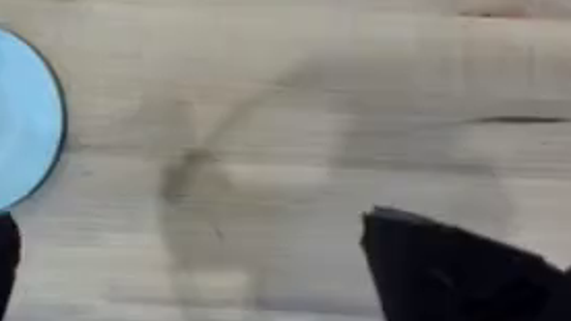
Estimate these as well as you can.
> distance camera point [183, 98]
About 44.7 centimetres.
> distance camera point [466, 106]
About 45.8 centimetres.
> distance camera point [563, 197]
About 46.4 centimetres.
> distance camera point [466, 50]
About 45.7 centimetres.
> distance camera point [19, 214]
About 44.3 centimetres.
